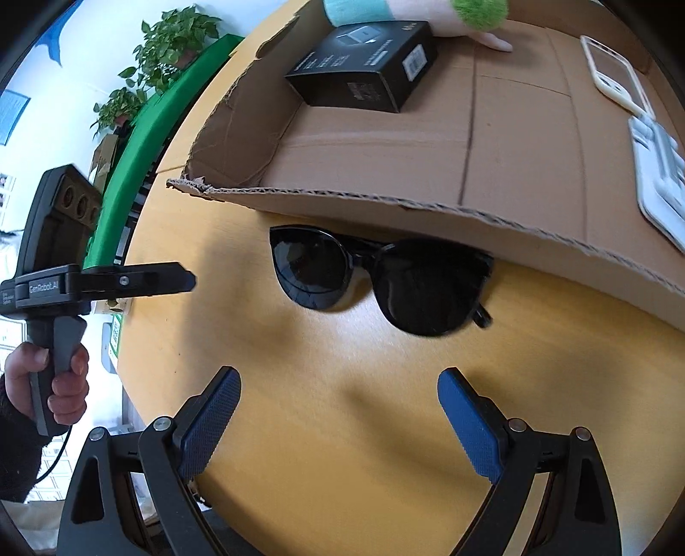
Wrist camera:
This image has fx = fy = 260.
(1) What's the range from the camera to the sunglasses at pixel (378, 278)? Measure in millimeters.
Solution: It's about 149 mm away.
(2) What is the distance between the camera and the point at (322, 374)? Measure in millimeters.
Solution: Its depth is about 168 mm.
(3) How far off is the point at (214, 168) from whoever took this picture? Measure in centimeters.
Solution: About 18.0 cm.
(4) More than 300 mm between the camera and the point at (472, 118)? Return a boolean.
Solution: False
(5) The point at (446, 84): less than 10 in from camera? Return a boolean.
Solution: True
